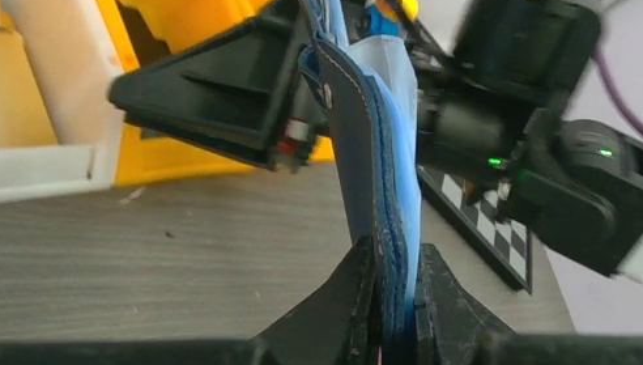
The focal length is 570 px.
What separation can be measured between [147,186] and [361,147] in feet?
1.026

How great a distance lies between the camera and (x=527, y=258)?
0.746 m

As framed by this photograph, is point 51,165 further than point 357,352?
Yes

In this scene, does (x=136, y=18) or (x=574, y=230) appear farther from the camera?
(x=136, y=18)

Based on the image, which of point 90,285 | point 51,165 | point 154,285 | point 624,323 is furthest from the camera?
point 624,323

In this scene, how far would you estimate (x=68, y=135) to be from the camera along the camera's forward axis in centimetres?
36.0

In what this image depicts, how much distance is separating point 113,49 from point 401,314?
290 mm

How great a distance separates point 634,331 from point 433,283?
2.674 feet

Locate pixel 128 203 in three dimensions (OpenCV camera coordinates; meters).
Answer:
(-0.126, 0.014, 0.396)

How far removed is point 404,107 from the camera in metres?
0.127

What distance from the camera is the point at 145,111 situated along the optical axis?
0.281m

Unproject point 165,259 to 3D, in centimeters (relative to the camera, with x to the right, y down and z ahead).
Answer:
(-10.2, 5.1, 39.4)

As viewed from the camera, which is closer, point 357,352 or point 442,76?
point 357,352

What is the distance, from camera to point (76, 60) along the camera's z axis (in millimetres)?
350

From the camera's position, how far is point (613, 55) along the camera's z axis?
85.0cm

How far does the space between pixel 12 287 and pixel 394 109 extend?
0.922ft

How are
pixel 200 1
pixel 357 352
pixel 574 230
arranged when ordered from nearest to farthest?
pixel 357 352, pixel 574 230, pixel 200 1

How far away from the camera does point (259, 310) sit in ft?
1.404

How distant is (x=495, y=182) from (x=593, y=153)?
5.3 centimetres

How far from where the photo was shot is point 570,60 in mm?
260

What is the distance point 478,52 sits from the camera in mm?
272

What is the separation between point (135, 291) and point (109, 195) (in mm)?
66

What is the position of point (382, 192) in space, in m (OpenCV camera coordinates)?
(0.013, 0.002, 0.113)
